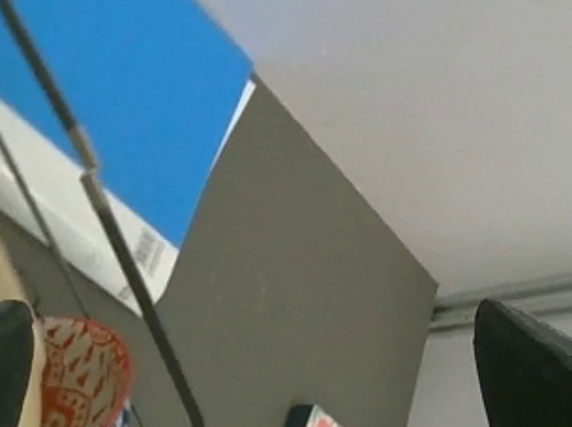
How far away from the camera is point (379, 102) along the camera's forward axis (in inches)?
24.01

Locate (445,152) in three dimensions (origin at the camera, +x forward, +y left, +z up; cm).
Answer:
(62.8, -13.5, 5.2)

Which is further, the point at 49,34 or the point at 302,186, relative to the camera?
the point at 302,186

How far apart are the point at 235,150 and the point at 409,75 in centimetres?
14.9

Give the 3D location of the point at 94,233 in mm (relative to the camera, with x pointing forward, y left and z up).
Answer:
(454, 119, -12)

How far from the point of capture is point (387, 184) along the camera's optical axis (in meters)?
0.68

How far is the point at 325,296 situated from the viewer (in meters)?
0.62

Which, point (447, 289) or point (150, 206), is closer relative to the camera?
point (150, 206)

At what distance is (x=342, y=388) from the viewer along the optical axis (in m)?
0.61

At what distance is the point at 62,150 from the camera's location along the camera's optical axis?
0.45 m

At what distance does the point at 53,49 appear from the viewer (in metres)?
0.46

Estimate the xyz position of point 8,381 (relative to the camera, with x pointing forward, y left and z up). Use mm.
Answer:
(133, 51, -31)

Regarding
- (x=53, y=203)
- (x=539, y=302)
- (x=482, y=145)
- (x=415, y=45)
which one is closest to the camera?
(x=53, y=203)

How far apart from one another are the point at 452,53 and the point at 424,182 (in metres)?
0.14

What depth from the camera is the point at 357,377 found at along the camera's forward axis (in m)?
0.63

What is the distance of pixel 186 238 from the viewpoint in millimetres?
520

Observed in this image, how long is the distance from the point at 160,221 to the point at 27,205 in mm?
97

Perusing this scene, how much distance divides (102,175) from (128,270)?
63 mm

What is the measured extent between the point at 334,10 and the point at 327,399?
0.31m

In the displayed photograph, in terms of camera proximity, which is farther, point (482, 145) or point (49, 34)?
point (482, 145)

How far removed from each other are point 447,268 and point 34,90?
1.488 ft

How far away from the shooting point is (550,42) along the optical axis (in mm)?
521

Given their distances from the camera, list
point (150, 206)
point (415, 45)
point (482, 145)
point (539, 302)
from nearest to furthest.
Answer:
point (150, 206) → point (415, 45) → point (482, 145) → point (539, 302)
